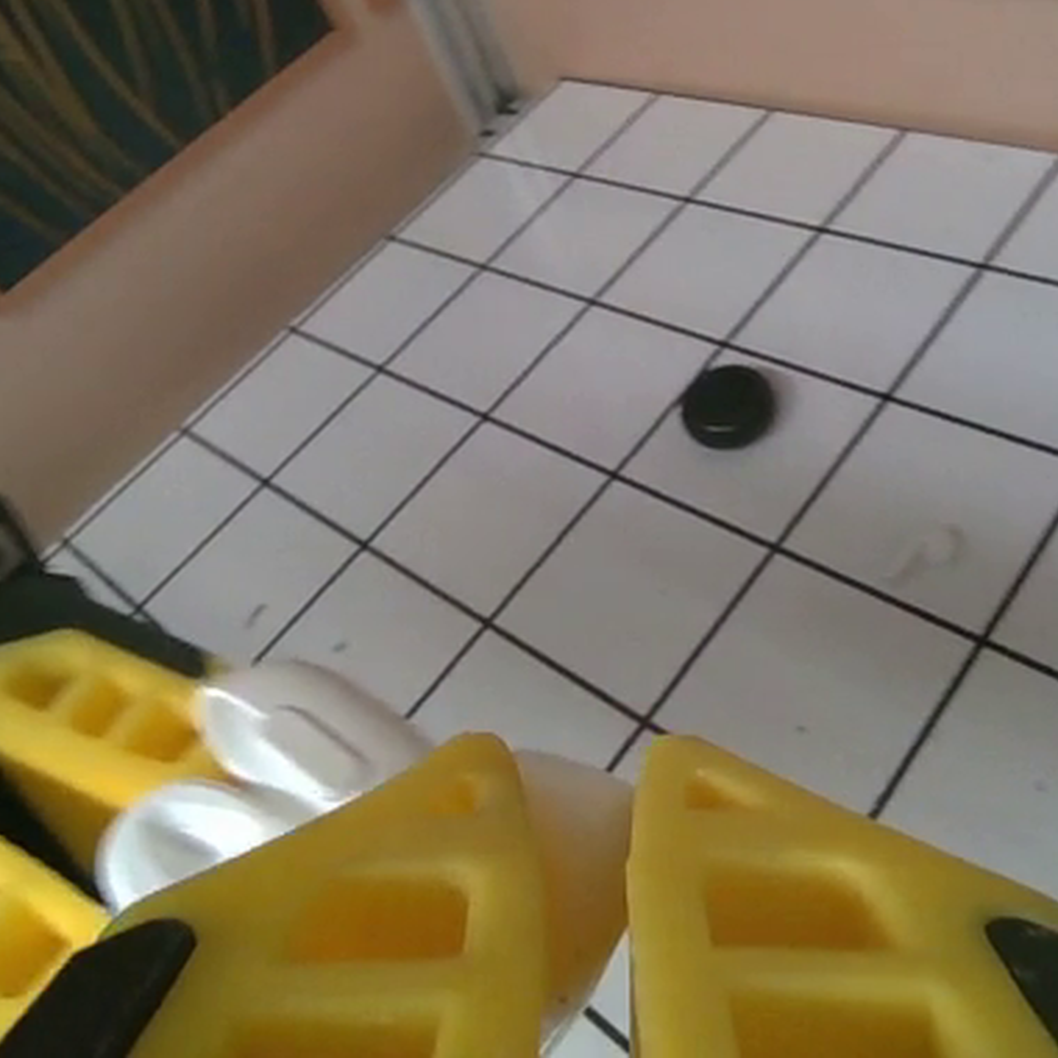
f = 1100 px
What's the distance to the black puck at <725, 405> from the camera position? ~21.8 inches
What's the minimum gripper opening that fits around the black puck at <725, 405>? ~2.0 inches
